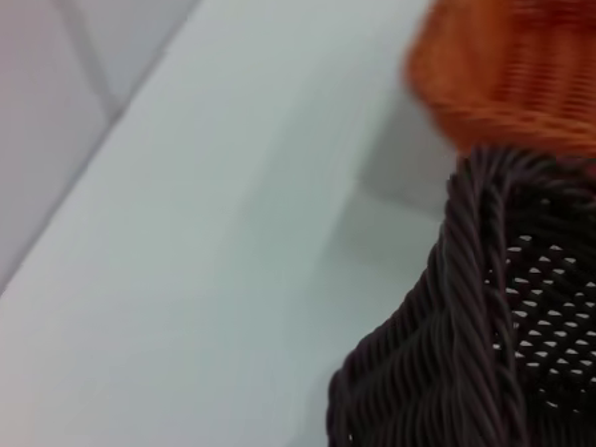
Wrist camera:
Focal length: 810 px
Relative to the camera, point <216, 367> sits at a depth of 44 cm.
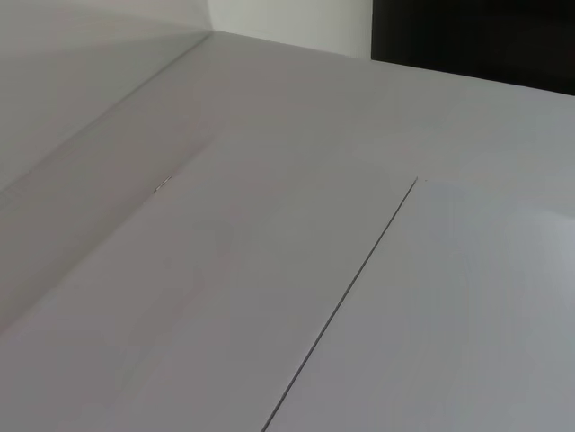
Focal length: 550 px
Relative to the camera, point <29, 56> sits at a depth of 99 cm.
